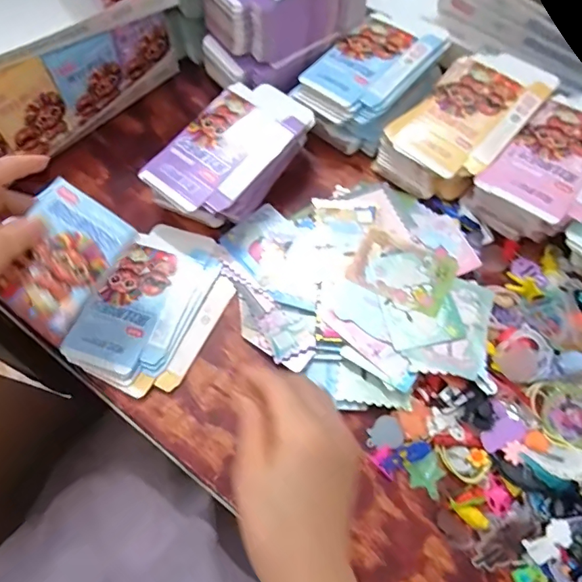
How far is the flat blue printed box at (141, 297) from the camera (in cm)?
42.5
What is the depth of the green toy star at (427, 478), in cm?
37.6
